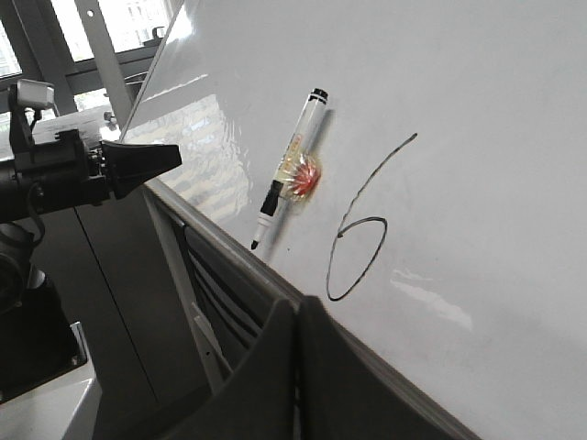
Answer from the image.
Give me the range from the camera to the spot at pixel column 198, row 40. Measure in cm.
It's roughly 70.1 centimetres from the lens.
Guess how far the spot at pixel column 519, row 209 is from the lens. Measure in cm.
It's roughly 23.0 centimetres from the lens.
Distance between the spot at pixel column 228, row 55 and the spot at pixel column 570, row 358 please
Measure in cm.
About 51.7 centimetres.
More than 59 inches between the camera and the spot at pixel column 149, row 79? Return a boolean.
False
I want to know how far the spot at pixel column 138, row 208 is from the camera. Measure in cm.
About 107.9 centimetres from the camera.
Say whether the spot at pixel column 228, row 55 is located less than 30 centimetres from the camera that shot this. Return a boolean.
False
